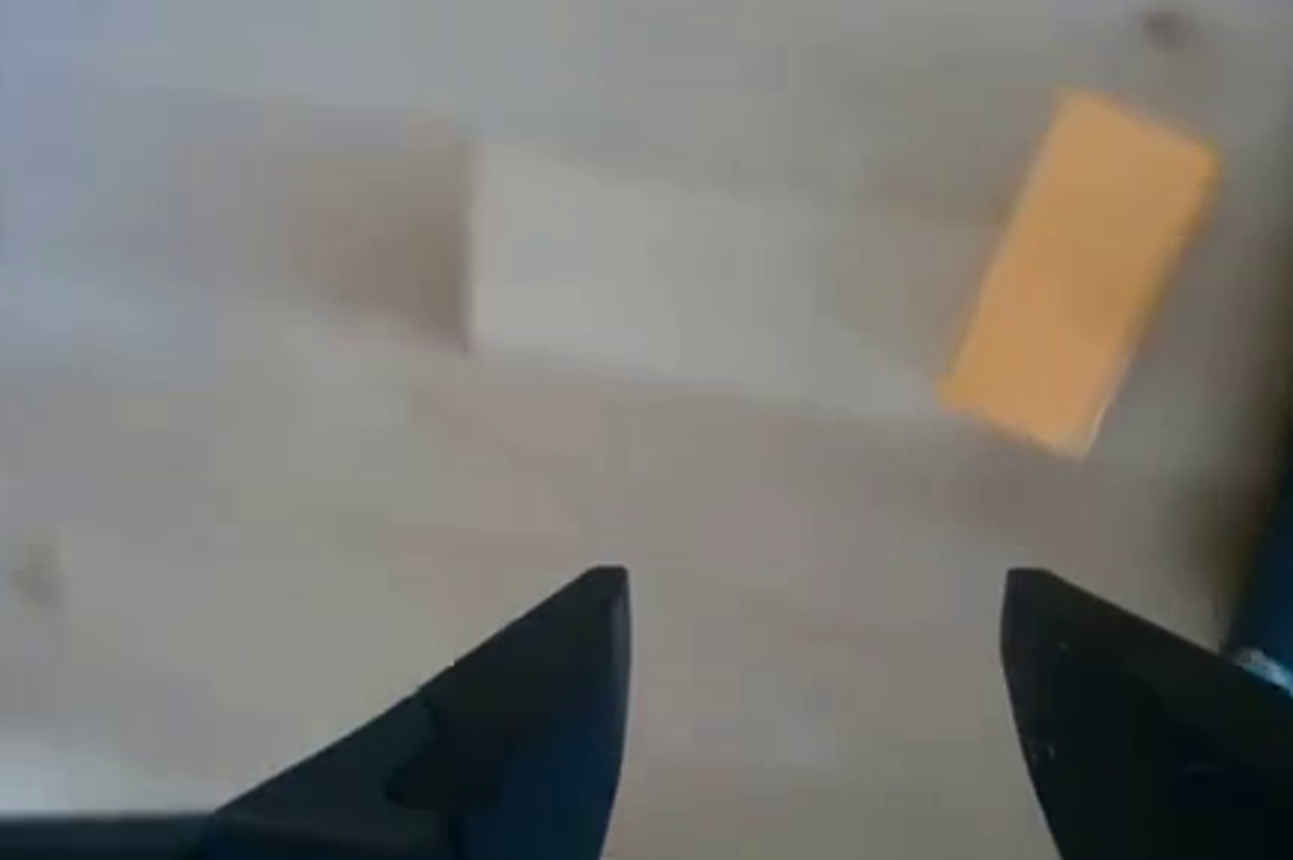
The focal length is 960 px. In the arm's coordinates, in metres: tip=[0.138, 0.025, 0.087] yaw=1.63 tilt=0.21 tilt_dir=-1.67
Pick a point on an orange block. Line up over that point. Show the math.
Orange block: pixel (1121, 180)
Spot straight below the gripper: (892, 369)
Error right in the image ~ 0.040 m
Error up in the image ~ 0.041 m
Image right, in the arm's axes = (cos(yaw), sin(yaw)) = (cos(1.63), sin(1.63)) = (-0.059, 0.998)
Image up, in the arm's axes = (-sin(yaw), cos(yaw)) = (-0.998, -0.059)
Move = error right * image right + error up * image up = 0.040 * (-0.059, 0.998) + 0.041 * (-0.998, -0.059) = (-0.043, 0.038) m
New position = tip + move = (0.138, 0.025) + (-0.043, 0.038) = (0.095, 0.063) m
Length of the move = sqrt((-0.043)**2 + 0.038**2) = 0.057 m
Lined up before moving (within 0.02 m)? 0.057 >= 0.02, so no
